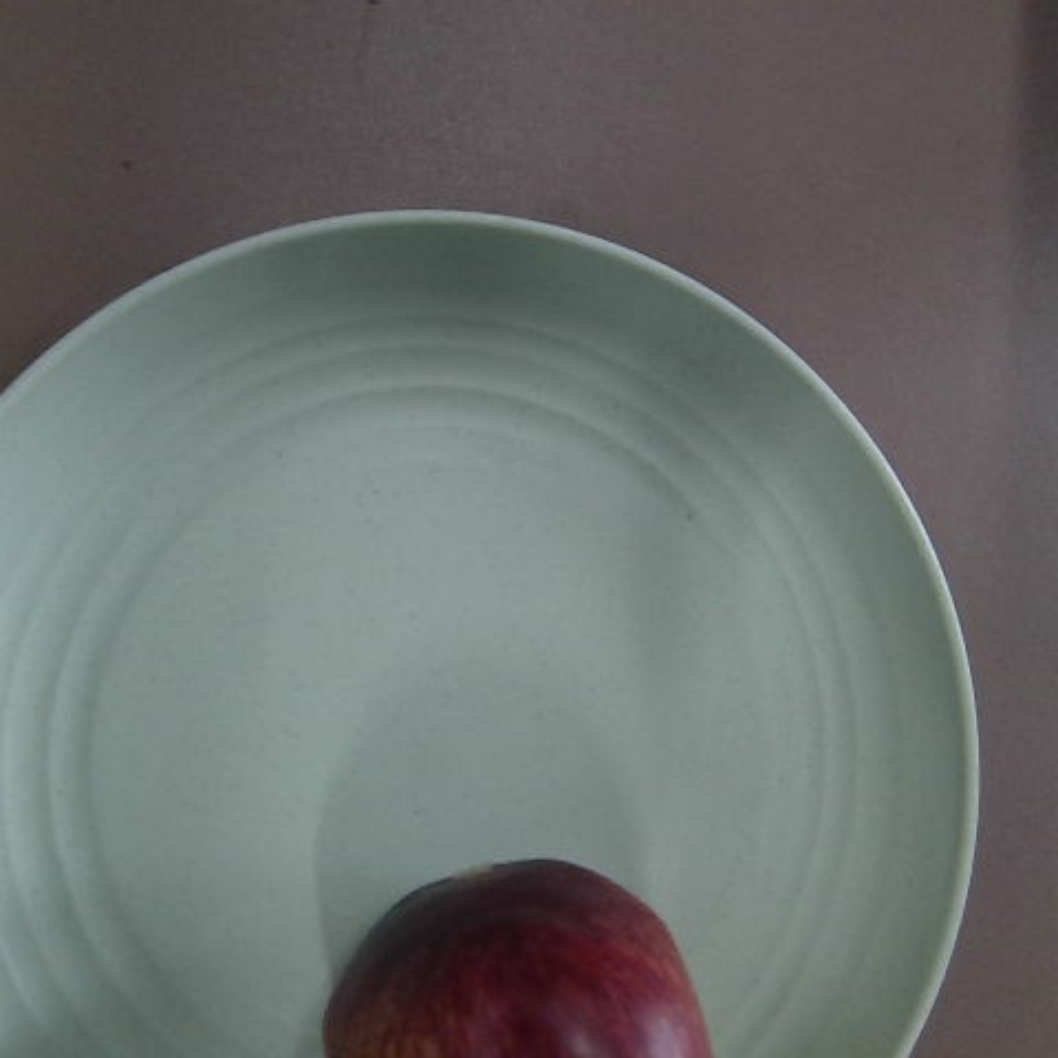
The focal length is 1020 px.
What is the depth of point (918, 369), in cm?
25.2
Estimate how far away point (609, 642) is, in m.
0.231
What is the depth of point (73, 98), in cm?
22.8
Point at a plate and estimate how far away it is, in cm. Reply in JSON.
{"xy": [411, 549], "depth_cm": 22.6}
